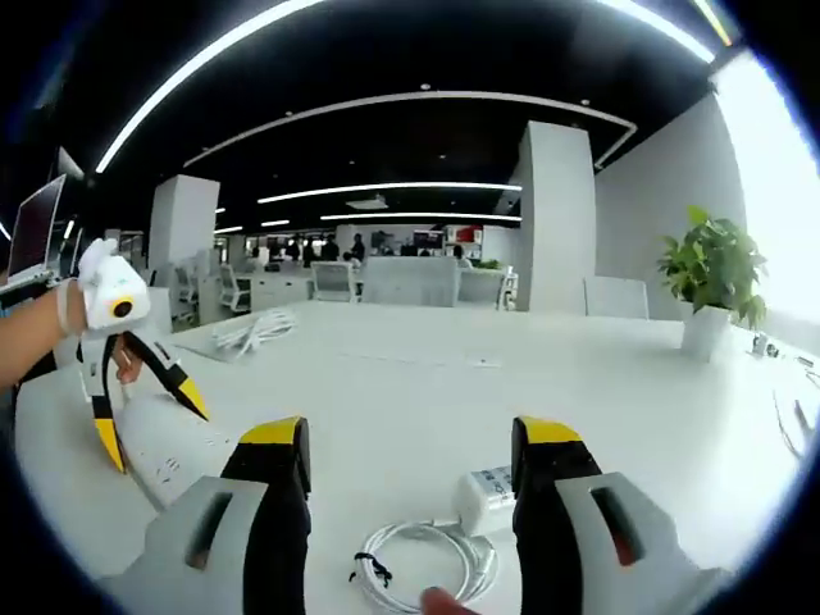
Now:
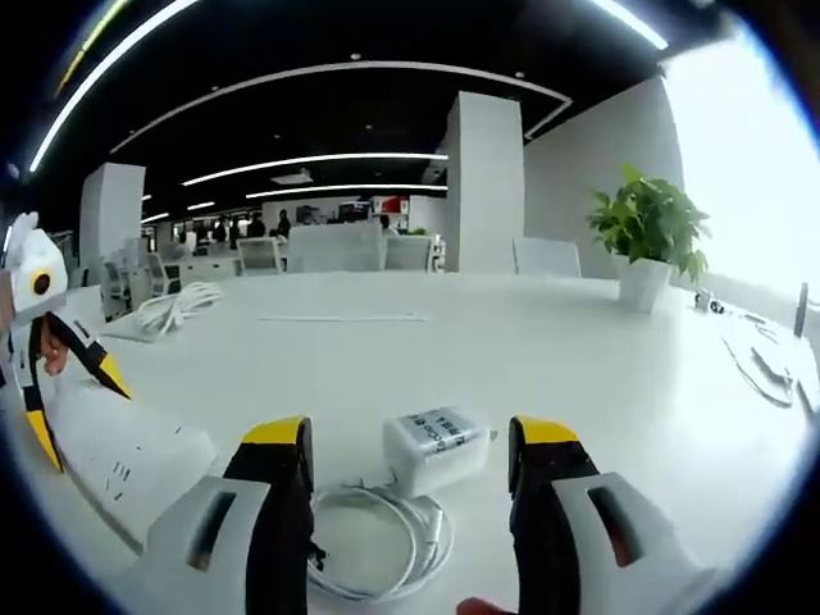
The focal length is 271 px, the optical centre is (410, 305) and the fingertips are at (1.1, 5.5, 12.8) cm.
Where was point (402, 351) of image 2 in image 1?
[474, 400]
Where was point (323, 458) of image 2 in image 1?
[397, 498]
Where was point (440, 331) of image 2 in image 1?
[509, 380]
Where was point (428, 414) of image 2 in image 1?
[497, 470]
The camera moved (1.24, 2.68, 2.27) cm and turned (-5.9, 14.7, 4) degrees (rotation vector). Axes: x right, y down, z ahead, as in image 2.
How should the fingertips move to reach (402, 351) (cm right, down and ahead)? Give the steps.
Same point in image 1: (474, 400)
Lens distortion: too large to triangulate
Depth ≈ 30.6 cm
Right of the camera = (x − centre x) × depth ÷ focal length = (402 − 410) × 30.6 ÷ 271 = -0.9 cm
Down from the camera = (y − centre y) × depth ÷ focal length = (351 − 305) × 30.6 ÷ 271 = 5.2 cm
From the fingertips = (right, down, depth) − fingertips = (-0.9, 5.2, 30.6) − (1.1, 5.5, 12.8) = (-2.0, -0.3, 17.8) cm
Would closing now pinch that exact spot? no
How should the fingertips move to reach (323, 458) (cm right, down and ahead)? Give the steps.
Same point in image 1: (397, 498)
Lens distortion: too large to triangulate
Depth ≈ 14.3 cm
Right of the camera ≈ -5.4 cm
Down from the camera ≈ 9.5 cm
From the fingertips = (right, down, depth) − fingertips = (-5.4, 9.5, 14.3) − (1.1, 5.5, 12.8) = (-6.5, 4.0, 1.5) cm
Would closing now pinch that exact spot? no
